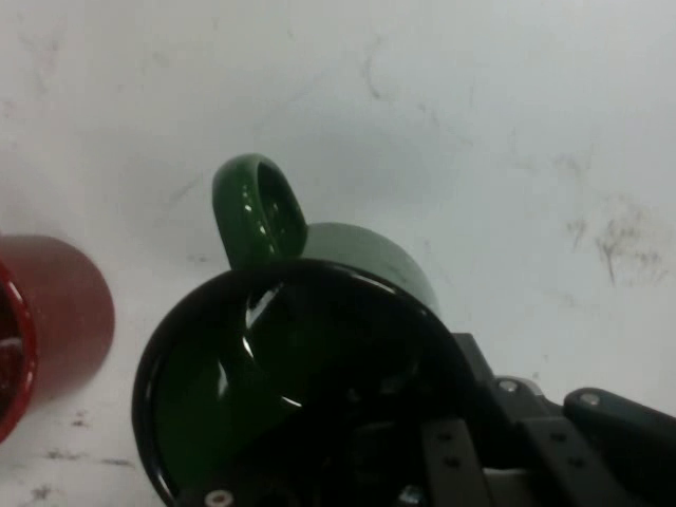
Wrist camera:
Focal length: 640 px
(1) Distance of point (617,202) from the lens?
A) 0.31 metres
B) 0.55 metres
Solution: A)
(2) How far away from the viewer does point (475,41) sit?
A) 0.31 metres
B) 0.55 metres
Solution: A)
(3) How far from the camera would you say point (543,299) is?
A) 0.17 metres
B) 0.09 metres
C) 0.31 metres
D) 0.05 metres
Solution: C)
